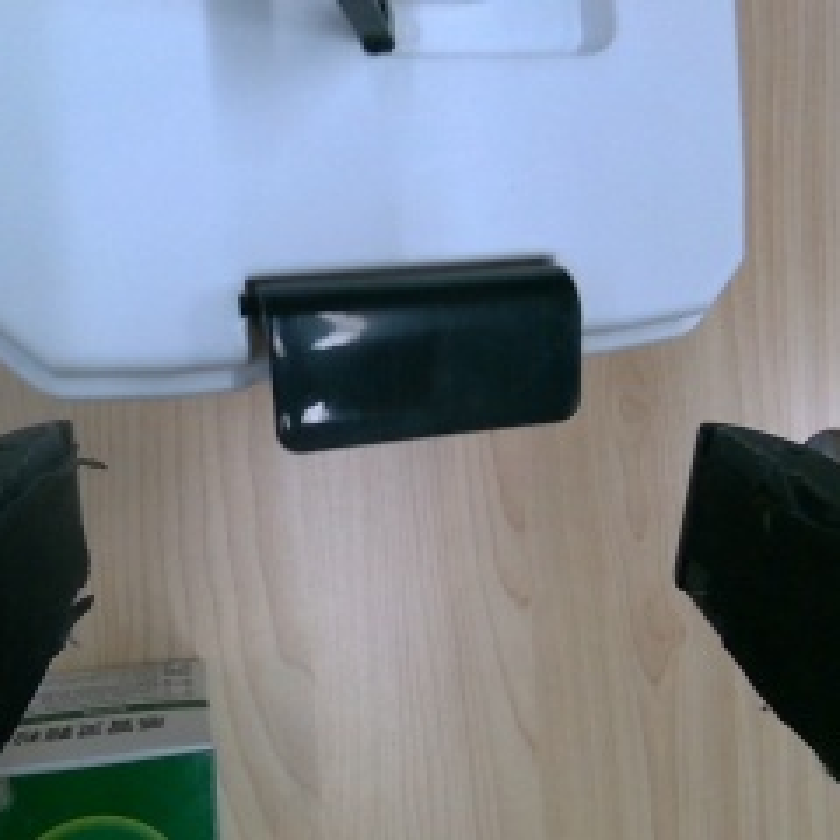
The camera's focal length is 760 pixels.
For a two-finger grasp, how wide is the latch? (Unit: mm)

The latch is roughly 35 mm across.

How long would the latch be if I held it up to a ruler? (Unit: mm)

The longest measurement of the latch is around 64 mm.

